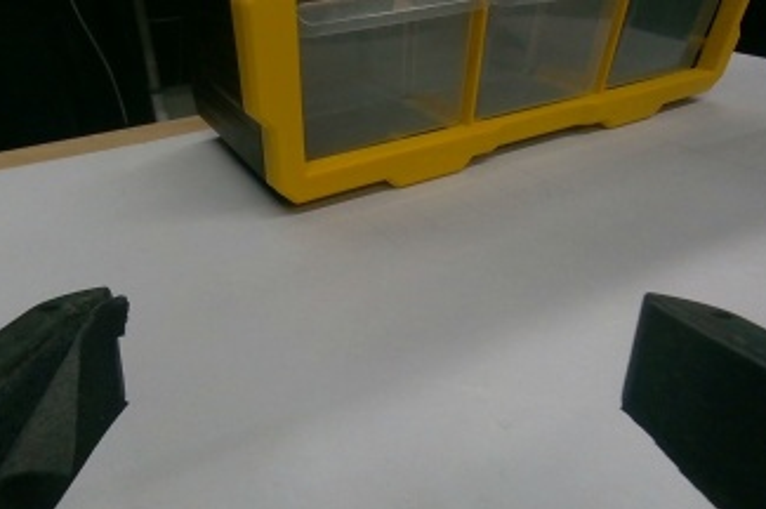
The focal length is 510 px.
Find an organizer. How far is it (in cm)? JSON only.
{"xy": [359, 93], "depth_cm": 27.9}
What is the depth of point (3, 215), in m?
0.30
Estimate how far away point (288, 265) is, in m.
0.25
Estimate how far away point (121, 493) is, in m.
0.15
